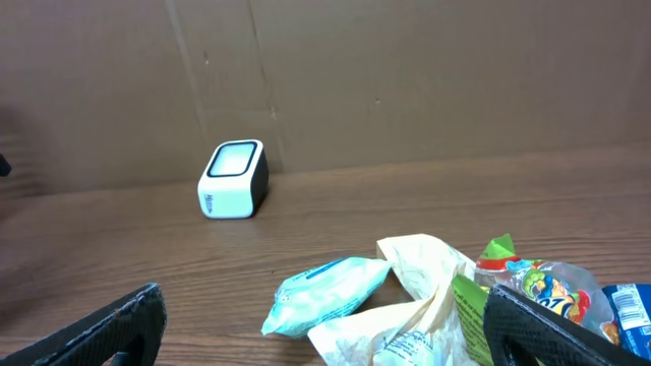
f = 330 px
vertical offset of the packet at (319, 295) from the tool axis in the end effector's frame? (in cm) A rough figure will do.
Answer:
For the arm to point straight at the packet at (319, 295), its up/down shift in the end effector's frame is 14 centimeters down.
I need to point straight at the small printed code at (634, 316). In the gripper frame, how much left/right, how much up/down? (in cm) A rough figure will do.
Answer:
It's 23 centimeters to the right and 12 centimeters down in the gripper's frame.
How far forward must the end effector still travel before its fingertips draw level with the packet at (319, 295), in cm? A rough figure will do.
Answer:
Close to 15 centimeters.
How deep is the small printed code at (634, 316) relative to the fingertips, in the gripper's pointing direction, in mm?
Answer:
106 millimeters ahead.
